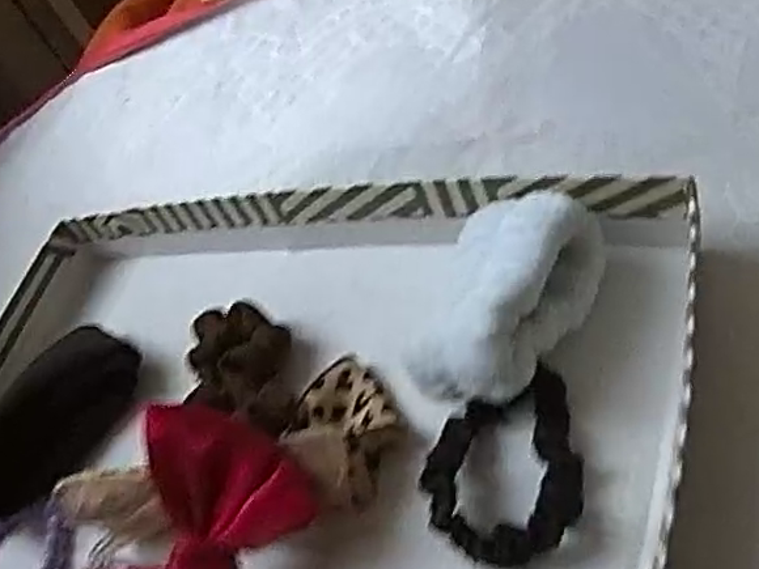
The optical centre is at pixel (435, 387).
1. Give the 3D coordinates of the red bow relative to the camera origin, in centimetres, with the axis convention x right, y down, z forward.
[-5.7, 2.9, 26.0]
